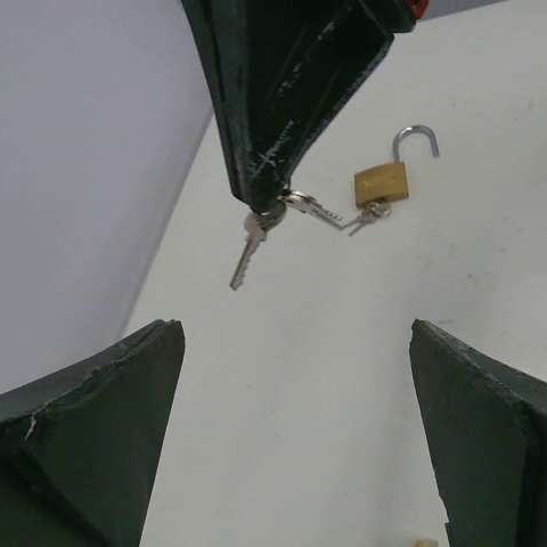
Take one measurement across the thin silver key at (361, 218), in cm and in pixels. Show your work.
Actual span ~ 6.4 cm
Edge pixels: (343, 228), (389, 204)
Span in the image = sqrt((389 - 343)**2 + (228 - 204)**2) = 52 px
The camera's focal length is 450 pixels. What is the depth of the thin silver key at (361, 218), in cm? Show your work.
Depth = focal length * actual span / span in the image = 450 * 6.4 / 52 = 55.4 cm
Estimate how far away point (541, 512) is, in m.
0.07
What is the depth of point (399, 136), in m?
0.60
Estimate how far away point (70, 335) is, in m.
0.64
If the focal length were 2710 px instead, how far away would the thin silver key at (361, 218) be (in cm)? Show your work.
Depth = focal length * actual span / span in the image = 2710 * 6.4 / 52 = 333.5 cm
